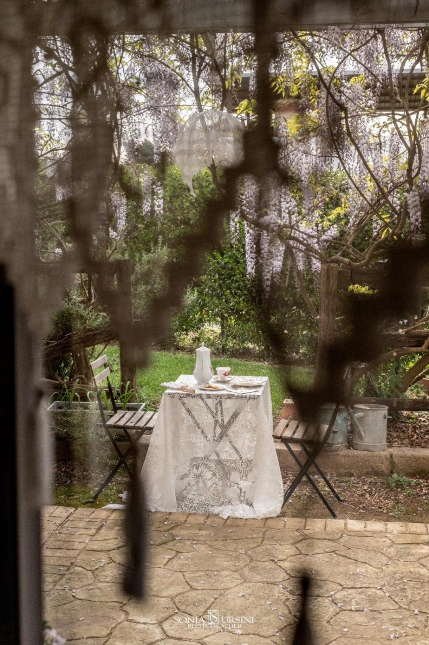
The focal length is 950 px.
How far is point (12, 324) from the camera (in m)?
4.635
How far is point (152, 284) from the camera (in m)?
4.574
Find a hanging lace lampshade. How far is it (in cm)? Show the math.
Position in the image: (208, 143)
Edge pixels: (178, 165), (238, 120)
Apparent size = sqrt((238 - 178)^2 + (165 - 120)^2) = 75 px
Physical size: about 36.4 cm
Distance from the camera = focal length * physical size / apparent size = 950 * 36.4 / 75 = 461.1 cm
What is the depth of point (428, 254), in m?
4.392
